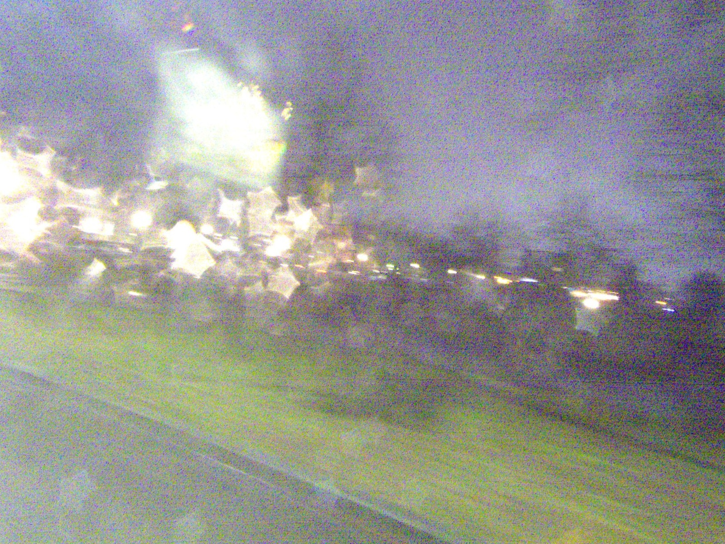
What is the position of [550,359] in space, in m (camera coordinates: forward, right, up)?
(9.50, 3.99, -1.80)

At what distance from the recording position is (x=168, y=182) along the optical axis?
474 cm

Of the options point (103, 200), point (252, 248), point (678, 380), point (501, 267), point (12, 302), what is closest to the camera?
point (252, 248)

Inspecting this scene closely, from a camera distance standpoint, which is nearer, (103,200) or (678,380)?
(678,380)

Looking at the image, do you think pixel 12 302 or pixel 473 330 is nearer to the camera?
pixel 12 302

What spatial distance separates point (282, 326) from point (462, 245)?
34033 mm

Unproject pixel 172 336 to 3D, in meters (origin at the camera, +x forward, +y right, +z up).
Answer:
(7.47, -3.19, -1.05)

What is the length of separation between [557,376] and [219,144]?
6607 millimetres

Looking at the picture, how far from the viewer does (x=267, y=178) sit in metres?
6.13

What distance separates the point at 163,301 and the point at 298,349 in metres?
6.67

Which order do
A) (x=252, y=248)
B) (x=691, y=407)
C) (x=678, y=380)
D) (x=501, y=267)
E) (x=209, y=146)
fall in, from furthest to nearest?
(x=501, y=267) → (x=678, y=380) → (x=691, y=407) → (x=252, y=248) → (x=209, y=146)

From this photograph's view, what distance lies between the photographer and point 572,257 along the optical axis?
35.3 metres

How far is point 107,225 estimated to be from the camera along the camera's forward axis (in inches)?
542

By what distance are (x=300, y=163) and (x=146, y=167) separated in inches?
84.1

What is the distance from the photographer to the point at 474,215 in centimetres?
4352

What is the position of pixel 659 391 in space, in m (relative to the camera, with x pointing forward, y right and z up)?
(7.57, 5.02, -1.94)

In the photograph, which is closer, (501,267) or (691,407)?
(691,407)

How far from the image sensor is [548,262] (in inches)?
1350

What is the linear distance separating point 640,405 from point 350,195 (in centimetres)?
1240

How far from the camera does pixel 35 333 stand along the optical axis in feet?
21.0

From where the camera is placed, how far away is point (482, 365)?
26.6ft

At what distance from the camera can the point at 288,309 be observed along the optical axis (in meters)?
13.5

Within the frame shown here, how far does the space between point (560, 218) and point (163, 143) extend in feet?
118
